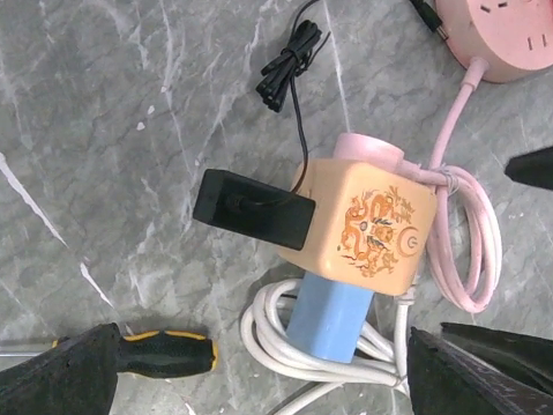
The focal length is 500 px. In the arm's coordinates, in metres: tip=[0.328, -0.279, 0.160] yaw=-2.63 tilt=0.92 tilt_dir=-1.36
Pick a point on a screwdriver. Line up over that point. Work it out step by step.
Screwdriver: at (162, 355)
Going straight down, the gripper lands at: (179, 301)
Gap right in the picture ≈ -0.012 m
Gap up in the picture ≈ -0.026 m
Picture right, in the arm's axes = (cos(yaw), sin(yaw)) = (cos(-2.63), sin(-2.63)) = (-0.872, -0.490)
Picture up, in the arm's axes = (-sin(yaw), cos(yaw)) = (0.490, -0.872)
Move = gap right × picture right + gap up × picture up = -0.012 × (-0.872, -0.490) + (-0.026) × (0.490, -0.872) = (-0.002, 0.029) m
New position = tip + move = (0.328, -0.279) + (-0.002, 0.029) = (0.326, -0.250) m
Length of the move = √((-0.002)² + 0.029²) = 0.029 m
Lined up to begin with (within 0.02 m)? 0.029 ≥ 0.02, so no
